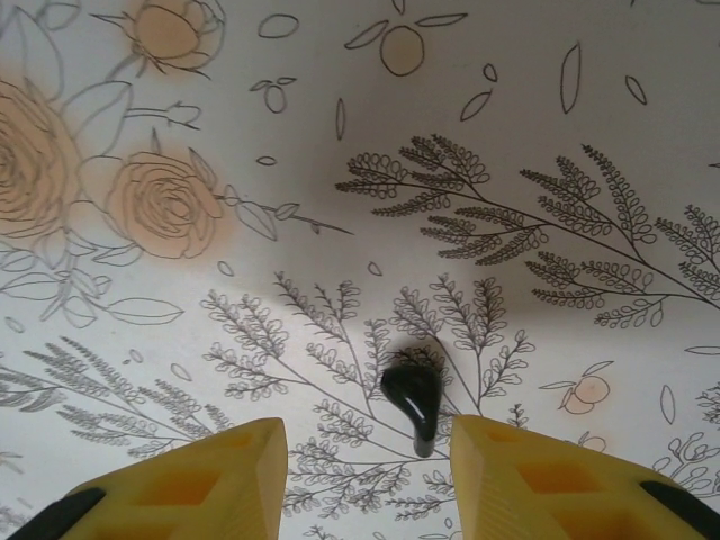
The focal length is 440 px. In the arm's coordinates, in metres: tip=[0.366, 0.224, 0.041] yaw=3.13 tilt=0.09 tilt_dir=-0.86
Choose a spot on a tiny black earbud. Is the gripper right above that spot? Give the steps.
Tiny black earbud: pixel (411, 387)
Going straight down, the gripper lands at: (373, 362)
Offset right in the picture ≈ 0.010 m
Offset up in the picture ≈ -0.004 m
Picture right, in the arm's axes = (cos(yaw), sin(yaw)) = (cos(3.13), sin(3.13)) = (-1.000, 0.012)
Picture up, in the arm's axes = (-sin(yaw), cos(yaw)) = (-0.012, -1.000)
Move = offset right × picture right + offset up × picture up = 0.010 × (-1.000, 0.012) + (-0.004) × (-0.012, -1.000) = (-0.010, 0.004) m
Target = tip + move = (0.366, 0.224) + (-0.010, 0.004) = (0.356, 0.228) m
Length of the move = √((-0.010)² + 0.004²) = 0.011 m
Lined up (within 0.02 m)? 0.011 < 0.02, so yes
